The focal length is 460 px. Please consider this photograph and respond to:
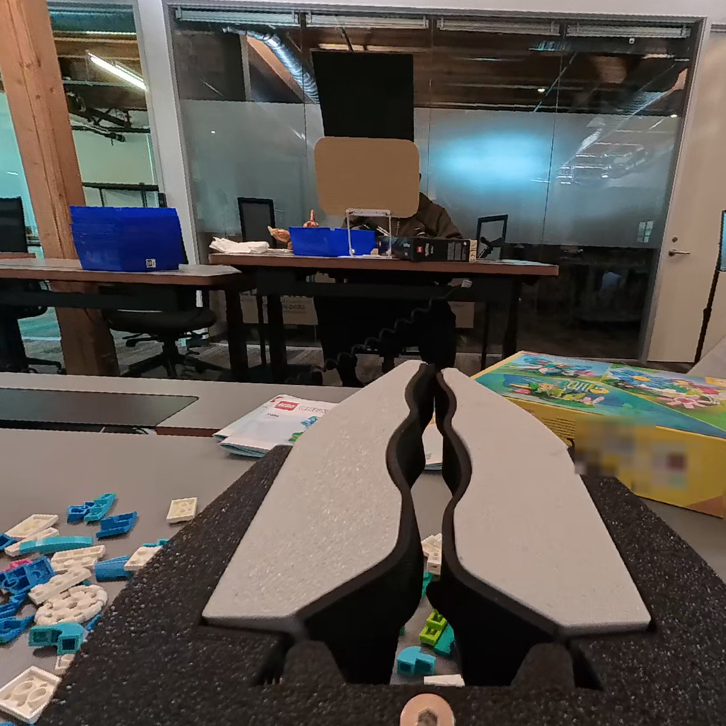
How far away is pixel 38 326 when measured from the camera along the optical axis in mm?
4082

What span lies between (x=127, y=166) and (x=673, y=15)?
13.958ft

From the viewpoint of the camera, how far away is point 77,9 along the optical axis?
3823 mm

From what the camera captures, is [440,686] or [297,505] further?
[297,505]

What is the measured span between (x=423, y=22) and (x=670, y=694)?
422.6 centimetres

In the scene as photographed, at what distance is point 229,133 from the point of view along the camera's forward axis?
3873mm

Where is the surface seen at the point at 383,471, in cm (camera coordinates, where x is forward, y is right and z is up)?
(8.7, 0.5, -2.2)

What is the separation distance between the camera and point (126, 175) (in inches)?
171.00

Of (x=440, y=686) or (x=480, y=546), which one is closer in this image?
(x=440, y=686)

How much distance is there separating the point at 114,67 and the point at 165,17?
2.376 feet

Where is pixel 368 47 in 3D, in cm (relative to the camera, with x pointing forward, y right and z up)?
(368.0, 11.4, 228.2)

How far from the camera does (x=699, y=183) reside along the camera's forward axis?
10.850 ft

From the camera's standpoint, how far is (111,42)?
405.9 cm

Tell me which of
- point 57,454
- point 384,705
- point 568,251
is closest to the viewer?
point 384,705

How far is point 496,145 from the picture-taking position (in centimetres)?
354.8

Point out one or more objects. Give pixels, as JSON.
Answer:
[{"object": "far-edge yellow cardboard box", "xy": [656, 445]}]

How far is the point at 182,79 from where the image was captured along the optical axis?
3.847 m

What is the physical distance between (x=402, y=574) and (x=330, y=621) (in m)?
0.012
